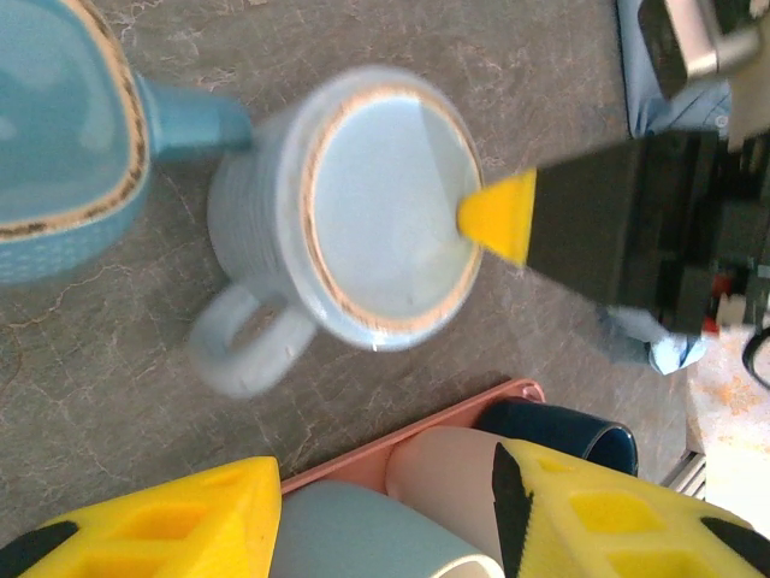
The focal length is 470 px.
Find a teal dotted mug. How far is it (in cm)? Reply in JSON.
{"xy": [60, 145], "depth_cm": 9.2}
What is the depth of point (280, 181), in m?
0.146
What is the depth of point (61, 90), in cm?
9.1
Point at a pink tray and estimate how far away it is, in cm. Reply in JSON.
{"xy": [397, 438], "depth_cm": 27.9}
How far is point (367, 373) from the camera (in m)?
0.280
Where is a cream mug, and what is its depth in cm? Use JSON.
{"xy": [439, 476], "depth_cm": 25.7}
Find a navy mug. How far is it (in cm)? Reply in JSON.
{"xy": [566, 428], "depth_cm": 29.8}
